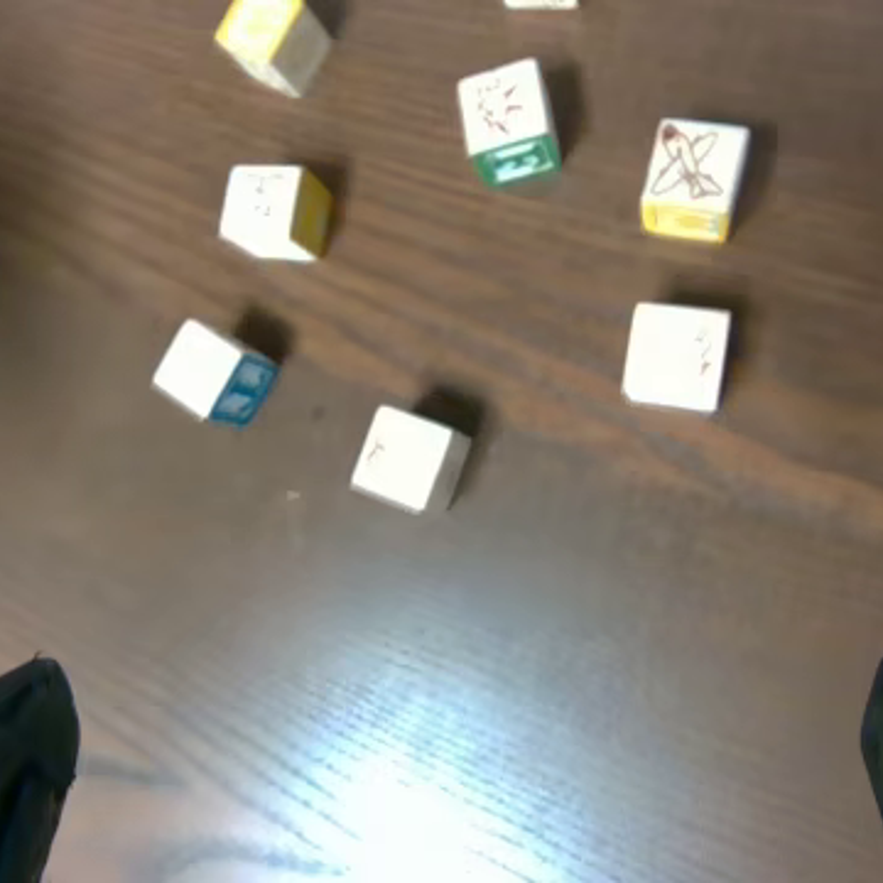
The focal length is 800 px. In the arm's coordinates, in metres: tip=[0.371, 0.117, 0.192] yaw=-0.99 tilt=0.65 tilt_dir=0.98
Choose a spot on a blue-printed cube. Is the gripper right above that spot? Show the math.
Blue-printed cube: at (214, 376)
Spot straight below the gripper: (618, 626)
Gap right in the picture ≈ -0.148 m
Gap up in the picture ≈ 0.092 m
Picture right, in the arm's axes = (cos(yaw), sin(yaw)) = (cos(-0.99), sin(-0.99)) = (0.549, -0.836)
Picture up, in the arm's axes = (-sin(yaw), cos(yaw)) = (0.836, 0.549)
Move = gap right * picture right + gap up * picture up = -0.148 * (0.549, -0.836) + 0.092 * (0.836, 0.549) = (-0.004, 0.174) m
New position = tip + move = (0.371, 0.117) + (-0.004, 0.174) = (0.367, 0.291) m
Length of the move = sqrt((-0.004)^2 + 0.174^2) = 0.174 m
Lined up (within 0.02 m)? 0.174 >= 0.02, so no
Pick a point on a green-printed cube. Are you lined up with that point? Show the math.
Green-printed cube: at (504, 106)
Spot straight below the gripper: (618, 626)
Gap right in the picture ≈ -0.032 m
Gap up in the picture ≈ 0.185 m
Picture right, in the arm's axes = (cos(yaw), sin(yaw)) = (cos(-0.99), sin(-0.99)) = (0.549, -0.836)
Picture up, in the arm's axes = (-sin(yaw), cos(yaw)) = (0.836, 0.549)
Move = gap right * picture right + gap up * picture up = -0.032 * (0.549, -0.836) + 0.185 * (0.836, 0.549) = (0.137, 0.128) m
New position = tip + move = (0.371, 0.117) + (0.137, 0.128) = (0.508, 0.245) m
Length of the move = sqrt(0.137^2 + 0.128^2) = 0.187 m
Lined up (within 0.02 m)? 0.187 >= 0.02, so no
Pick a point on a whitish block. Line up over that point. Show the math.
Whitish block: at (678, 339)
Spot straight below the gripper: (618, 626)
Gap right in the picture ≈ 0.025 m
Gap up in the picture ≈ 0.094 m
Picture right, in the arm's axes = (cos(yaw), sin(yaw)) = (cos(-0.99), sin(-0.99)) = (0.549, -0.836)
Picture up, in the arm's axes = (-sin(yaw), cos(yaw)) = (0.836, 0.549)
Move = gap right * picture right + gap up * picture up = 0.025 * (0.549, -0.836) + 0.094 * (0.836, 0.549) = (0.092, 0.031) m
New position = tip + move = (0.371, 0.117) + (0.092, 0.031) = (0.463, 0.148) m
Length of the move = sqrt(0.092^2 + 0.031^2) = 0.097 m
Lined up already (within 0.02 m)? 0.097 >= 0.02, so no
